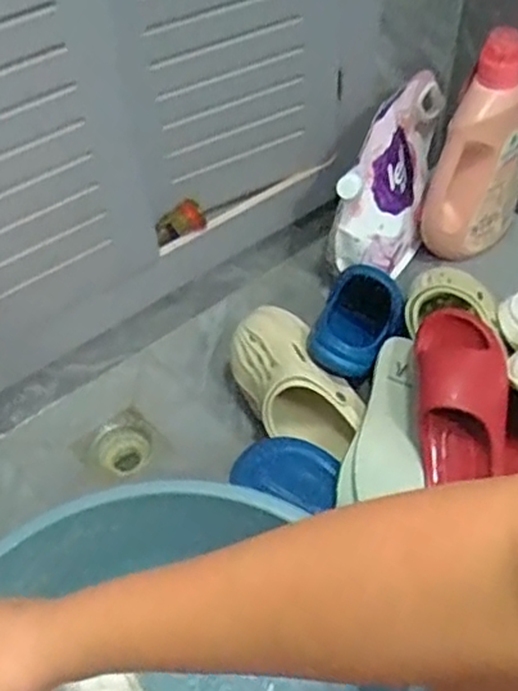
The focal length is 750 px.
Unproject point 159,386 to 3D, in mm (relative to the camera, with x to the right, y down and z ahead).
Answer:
(-139, 59, 1070)

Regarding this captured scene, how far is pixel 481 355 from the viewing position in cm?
84.4

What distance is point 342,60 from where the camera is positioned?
3.290 ft

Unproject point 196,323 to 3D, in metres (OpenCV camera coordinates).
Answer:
(-0.090, -0.031, 1.114)

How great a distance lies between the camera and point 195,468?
100.7cm

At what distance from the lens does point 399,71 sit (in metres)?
1.158

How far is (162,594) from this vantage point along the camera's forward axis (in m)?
0.357

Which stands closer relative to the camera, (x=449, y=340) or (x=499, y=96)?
(x=449, y=340)

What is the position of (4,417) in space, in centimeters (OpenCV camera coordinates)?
(-33.6, 9.6, 101.2)

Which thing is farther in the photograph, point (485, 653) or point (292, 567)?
point (292, 567)

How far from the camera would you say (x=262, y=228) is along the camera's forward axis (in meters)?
1.173

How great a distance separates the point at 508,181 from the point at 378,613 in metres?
0.959

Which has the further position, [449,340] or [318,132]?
[318,132]

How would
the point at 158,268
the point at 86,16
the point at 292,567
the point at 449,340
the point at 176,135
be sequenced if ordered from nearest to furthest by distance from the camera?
the point at 292,567, the point at 86,16, the point at 449,340, the point at 158,268, the point at 176,135

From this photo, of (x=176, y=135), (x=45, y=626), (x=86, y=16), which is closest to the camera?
(x=45, y=626)

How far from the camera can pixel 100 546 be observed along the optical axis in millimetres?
732

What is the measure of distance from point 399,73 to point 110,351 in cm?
60.5

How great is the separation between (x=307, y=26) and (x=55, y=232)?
40.2 cm

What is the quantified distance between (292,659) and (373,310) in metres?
0.679

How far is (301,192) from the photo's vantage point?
1177mm

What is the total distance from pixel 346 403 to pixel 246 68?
48.0 cm

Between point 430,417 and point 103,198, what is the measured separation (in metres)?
0.470

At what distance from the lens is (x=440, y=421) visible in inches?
32.84
